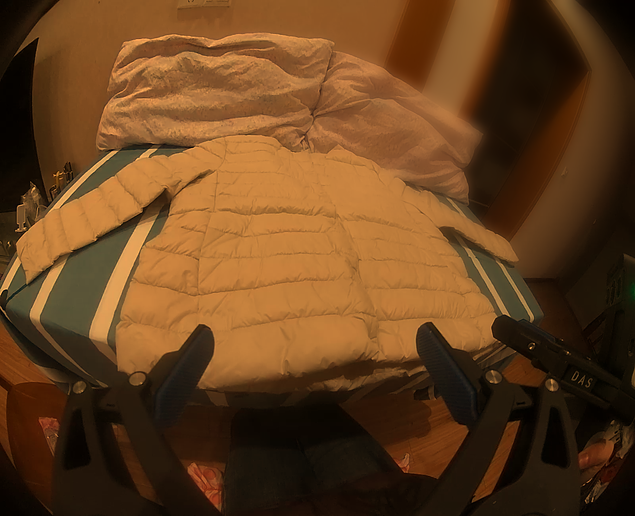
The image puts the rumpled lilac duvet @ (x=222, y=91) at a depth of 0.484 m.
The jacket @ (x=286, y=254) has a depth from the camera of 0.302 m.
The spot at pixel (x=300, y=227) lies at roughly 0.348 m from the camera.
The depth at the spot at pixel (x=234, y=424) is 0.427 m.
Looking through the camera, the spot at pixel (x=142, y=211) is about 0.326 m away.
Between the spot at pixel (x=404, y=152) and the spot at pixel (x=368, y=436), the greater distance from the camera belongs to the spot at pixel (x=404, y=152).
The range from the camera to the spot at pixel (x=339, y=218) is 0.401 m.
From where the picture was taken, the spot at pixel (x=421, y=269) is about 0.351 m away.
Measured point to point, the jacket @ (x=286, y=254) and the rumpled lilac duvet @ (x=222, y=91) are 0.503 m apart.
